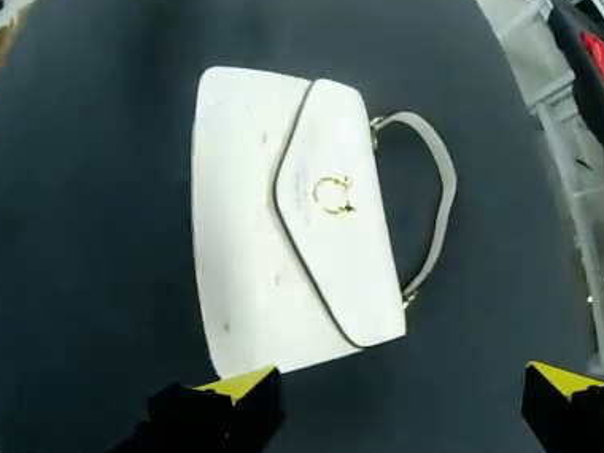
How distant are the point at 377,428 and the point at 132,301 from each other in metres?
0.212

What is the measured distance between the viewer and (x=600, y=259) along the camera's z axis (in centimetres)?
126.7

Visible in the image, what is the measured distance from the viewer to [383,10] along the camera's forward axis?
0.367 m

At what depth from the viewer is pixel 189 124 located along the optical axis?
0.264 metres

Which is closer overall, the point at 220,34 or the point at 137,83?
the point at 137,83

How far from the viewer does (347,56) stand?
1.070ft

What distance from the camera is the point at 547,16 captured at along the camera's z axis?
71.2cm

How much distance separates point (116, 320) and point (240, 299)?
111 millimetres

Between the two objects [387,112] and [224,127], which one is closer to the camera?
[224,127]

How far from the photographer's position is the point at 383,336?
7.77 inches

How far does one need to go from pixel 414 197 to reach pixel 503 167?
15.0cm

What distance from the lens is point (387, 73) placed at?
33.4 centimetres

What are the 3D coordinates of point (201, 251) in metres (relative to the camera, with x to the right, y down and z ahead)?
(-0.058, 0.013, 0.184)

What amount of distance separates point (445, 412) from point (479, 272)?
0.469 feet

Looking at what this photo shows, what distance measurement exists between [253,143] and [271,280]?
0.279 feet

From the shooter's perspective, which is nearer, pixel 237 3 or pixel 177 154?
pixel 177 154

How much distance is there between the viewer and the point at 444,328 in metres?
0.271

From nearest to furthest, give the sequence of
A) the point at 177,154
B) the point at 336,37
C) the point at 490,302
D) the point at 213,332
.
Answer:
the point at 213,332 < the point at 177,154 < the point at 490,302 < the point at 336,37

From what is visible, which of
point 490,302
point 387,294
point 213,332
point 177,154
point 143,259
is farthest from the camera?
point 490,302

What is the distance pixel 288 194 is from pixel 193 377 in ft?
0.472

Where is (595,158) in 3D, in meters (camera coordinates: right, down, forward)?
(2.057, -0.553, 1.710)

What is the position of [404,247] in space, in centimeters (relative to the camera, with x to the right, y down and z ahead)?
(8.9, 1.8, 28.4)

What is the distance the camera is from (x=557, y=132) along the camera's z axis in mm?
1397
